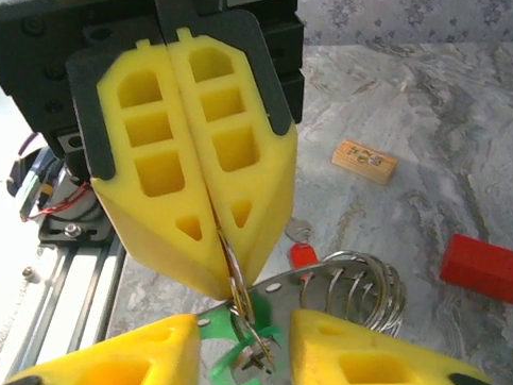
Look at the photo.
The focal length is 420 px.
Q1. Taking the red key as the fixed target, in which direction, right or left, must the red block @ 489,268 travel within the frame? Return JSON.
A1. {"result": "left"}

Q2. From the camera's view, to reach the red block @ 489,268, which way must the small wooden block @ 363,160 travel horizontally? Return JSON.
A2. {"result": "right"}

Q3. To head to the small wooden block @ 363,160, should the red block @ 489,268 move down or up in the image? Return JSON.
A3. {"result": "up"}

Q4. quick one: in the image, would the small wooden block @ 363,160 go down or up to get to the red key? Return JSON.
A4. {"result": "down"}

